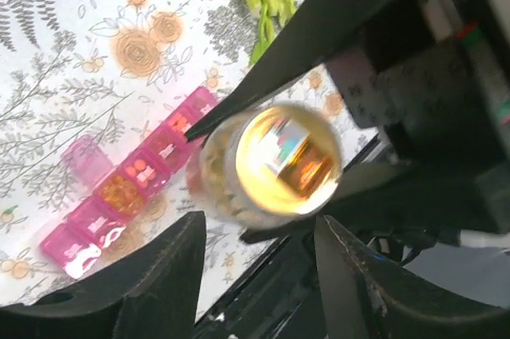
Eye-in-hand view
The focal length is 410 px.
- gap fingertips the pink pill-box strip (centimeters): 22.3
